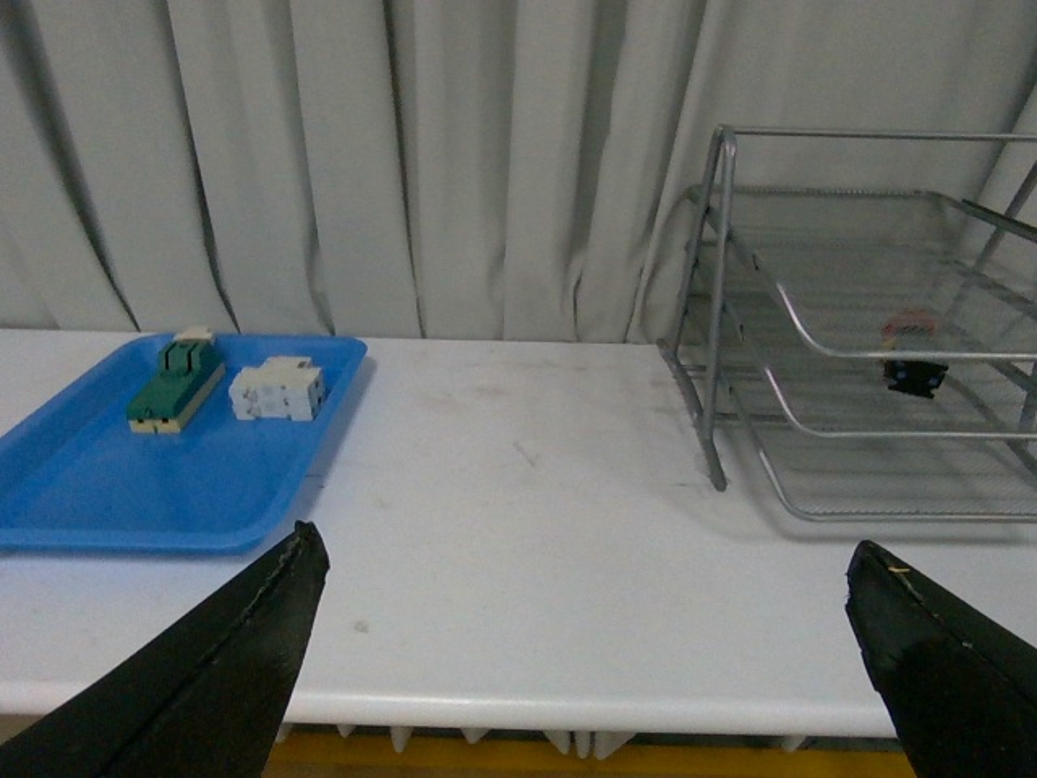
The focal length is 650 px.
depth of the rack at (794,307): 419 mm
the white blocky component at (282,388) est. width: 84 mm
